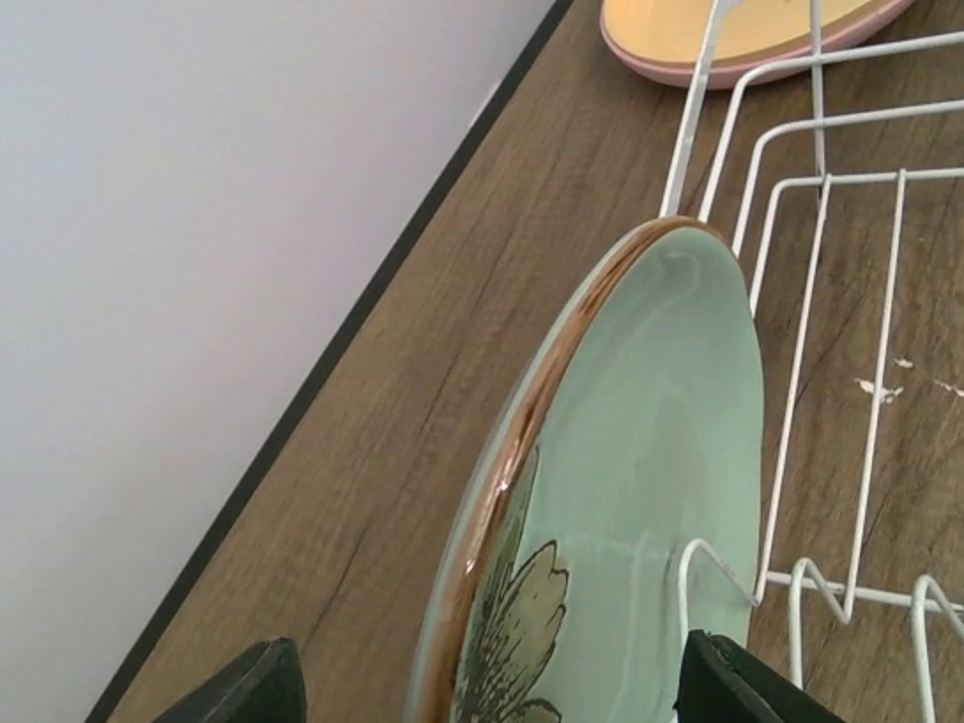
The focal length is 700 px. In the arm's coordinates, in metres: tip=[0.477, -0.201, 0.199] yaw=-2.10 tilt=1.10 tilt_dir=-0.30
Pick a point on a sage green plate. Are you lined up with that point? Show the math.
Sage green plate: pixel (619, 455)
Spot straight below the gripper: (492, 682)
Gap right in the picture ≈ 0.014 m
Gap up in the picture ≈ 0.056 m
Picture right, in the arm's axes = (cos(yaw), sin(yaw)) = (cos(-2.10), sin(-2.10)) = (-0.505, -0.863)
Picture up, in the arm's axes = (-sin(yaw), cos(yaw)) = (0.863, -0.505)
Move = gap right × picture right + gap up × picture up = 0.014 × (-0.505, -0.863) + 0.056 × (0.863, -0.505) = (0.041, -0.040) m
New position = tip + move = (0.477, -0.201) + (0.041, -0.040) = (0.518, -0.241) m
Length of the move = √(0.041² + (-0.040)²) = 0.057 m
Lined up (within 0.02 m)? 0.057 ≥ 0.02, so no
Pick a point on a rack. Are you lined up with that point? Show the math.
Rack: pixel (915, 601)
Spot straight below the gripper: (492, 682)
Gap right in the picture ≈ 0.075 m
Gap up in the picture ≈ 0.051 m
Picture right, in the arm's axes = (cos(yaw), sin(yaw)) = (cos(-2.10), sin(-2.10)) = (-0.505, -0.863)
Picture up, in the arm's axes = (-sin(yaw), cos(yaw)) = (0.863, -0.505)
Move = gap right × picture right + gap up × picture up = 0.075 × (-0.505, -0.863) + 0.051 × (0.863, -0.505) = (0.006, -0.090) m
New position = tip + move = (0.477, -0.201) + (0.006, -0.090) = (0.483, -0.291) m
Length of the move = √(0.006² + (-0.090)²) = 0.090 m
Lined up (within 0.02 m)? 0.090 ≥ 0.02, so no
